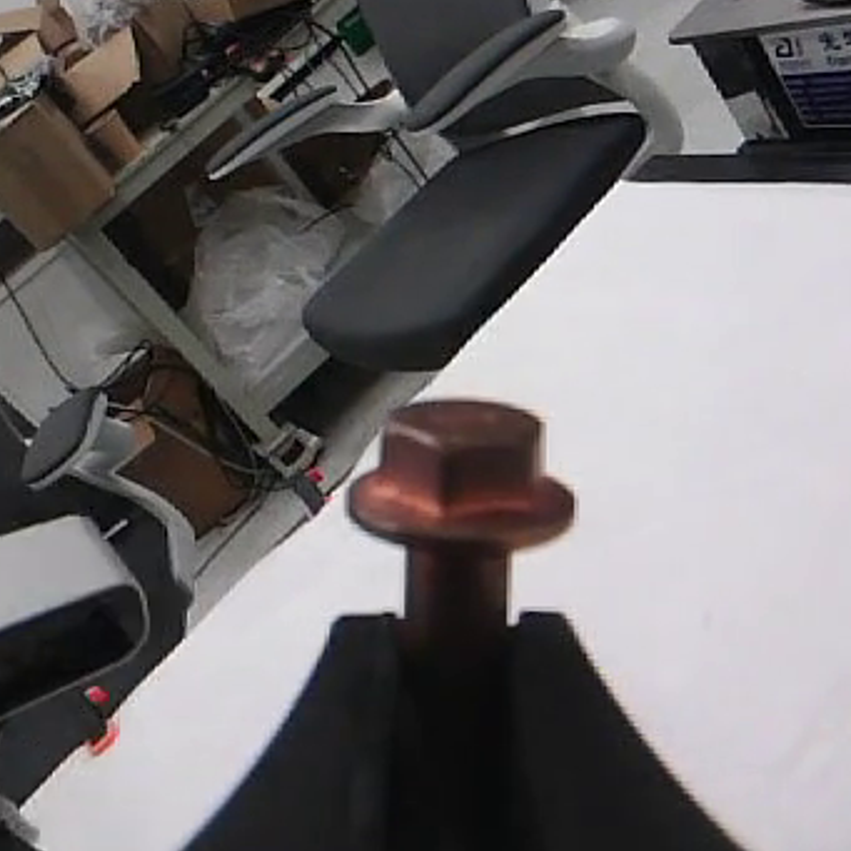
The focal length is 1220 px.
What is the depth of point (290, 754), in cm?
9.1
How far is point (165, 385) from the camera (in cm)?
236.4
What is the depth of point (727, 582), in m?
0.451
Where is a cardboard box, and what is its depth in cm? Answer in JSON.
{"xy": [36, 165], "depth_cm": 200.3}
